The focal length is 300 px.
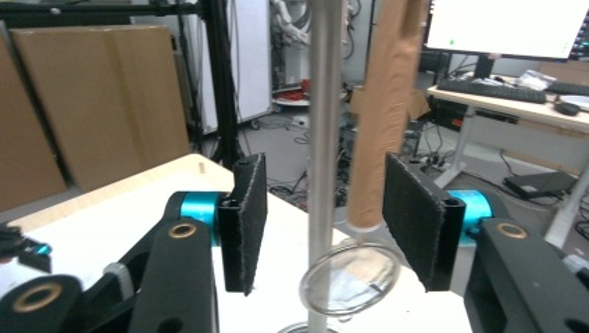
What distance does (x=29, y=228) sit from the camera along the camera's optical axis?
0.575 meters

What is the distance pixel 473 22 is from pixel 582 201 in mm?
1252

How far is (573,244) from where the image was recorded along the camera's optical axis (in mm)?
1436

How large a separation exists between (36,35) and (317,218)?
1.852 meters

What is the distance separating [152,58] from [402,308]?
194.4 cm

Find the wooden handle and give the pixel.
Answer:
[385, 110]

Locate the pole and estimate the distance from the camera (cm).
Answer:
(322, 139), 18.8 cm

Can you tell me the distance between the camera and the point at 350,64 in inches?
136.62

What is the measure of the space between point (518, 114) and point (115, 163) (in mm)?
2120

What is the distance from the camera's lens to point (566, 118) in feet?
3.647

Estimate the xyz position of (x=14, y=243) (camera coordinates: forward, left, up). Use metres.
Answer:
(0.341, 0.318, -0.088)

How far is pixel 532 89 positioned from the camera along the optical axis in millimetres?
1385

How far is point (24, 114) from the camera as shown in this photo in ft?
5.032

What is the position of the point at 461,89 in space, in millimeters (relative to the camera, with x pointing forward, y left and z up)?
(1419, -792, 362)

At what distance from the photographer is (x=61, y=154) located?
1.692 m

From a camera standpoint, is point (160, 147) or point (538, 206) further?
point (160, 147)

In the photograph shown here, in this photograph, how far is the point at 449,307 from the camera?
0.430 meters

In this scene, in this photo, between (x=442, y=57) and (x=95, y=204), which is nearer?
(x=95, y=204)

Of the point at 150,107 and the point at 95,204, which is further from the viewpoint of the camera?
the point at 150,107
